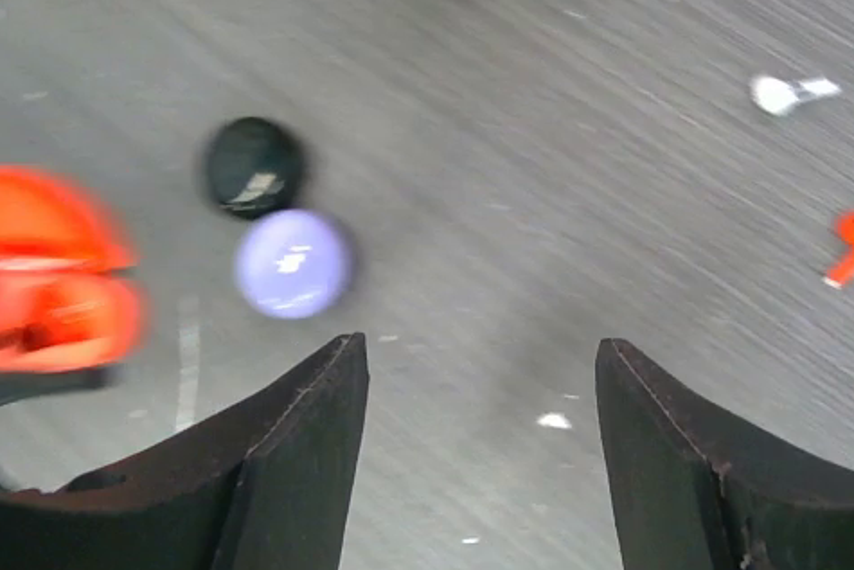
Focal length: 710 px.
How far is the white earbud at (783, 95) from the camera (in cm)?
31.6
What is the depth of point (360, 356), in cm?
14.6
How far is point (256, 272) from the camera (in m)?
0.31
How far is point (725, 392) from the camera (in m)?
0.30
